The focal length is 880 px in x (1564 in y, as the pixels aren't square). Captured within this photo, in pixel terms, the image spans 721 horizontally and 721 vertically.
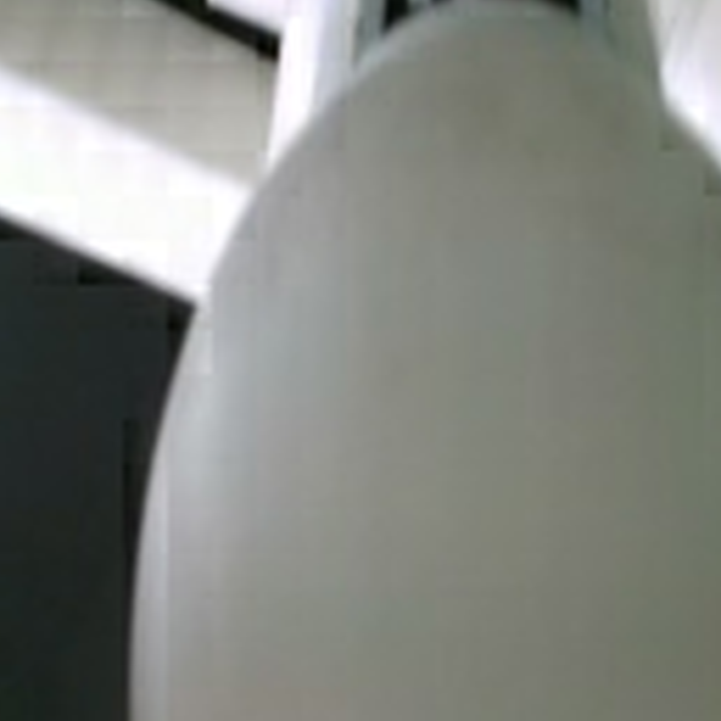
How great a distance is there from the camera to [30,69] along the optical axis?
172mm

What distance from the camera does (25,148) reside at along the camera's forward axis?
17.5 centimetres

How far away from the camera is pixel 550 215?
0.242 feet

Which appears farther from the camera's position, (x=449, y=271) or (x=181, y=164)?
(x=181, y=164)

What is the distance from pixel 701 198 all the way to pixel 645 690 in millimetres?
26

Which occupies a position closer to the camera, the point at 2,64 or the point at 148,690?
the point at 148,690

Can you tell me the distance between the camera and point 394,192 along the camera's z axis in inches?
3.01

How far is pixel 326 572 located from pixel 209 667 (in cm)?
1.0

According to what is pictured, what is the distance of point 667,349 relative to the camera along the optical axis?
0.070m

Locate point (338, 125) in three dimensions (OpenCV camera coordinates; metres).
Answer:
(-0.002, -0.012, 0.082)

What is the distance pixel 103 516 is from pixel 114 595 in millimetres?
19

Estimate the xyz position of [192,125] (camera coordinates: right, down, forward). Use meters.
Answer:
(-0.034, -0.027, 0.179)

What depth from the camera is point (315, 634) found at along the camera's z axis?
65 millimetres

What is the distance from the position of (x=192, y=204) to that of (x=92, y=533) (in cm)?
10.8

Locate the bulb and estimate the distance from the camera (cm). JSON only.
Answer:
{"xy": [505, 489], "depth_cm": 6.6}

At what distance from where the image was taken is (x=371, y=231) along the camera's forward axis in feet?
0.246

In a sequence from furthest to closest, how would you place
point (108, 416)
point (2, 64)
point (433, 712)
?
point (108, 416) > point (2, 64) > point (433, 712)

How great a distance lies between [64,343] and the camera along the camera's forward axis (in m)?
0.238
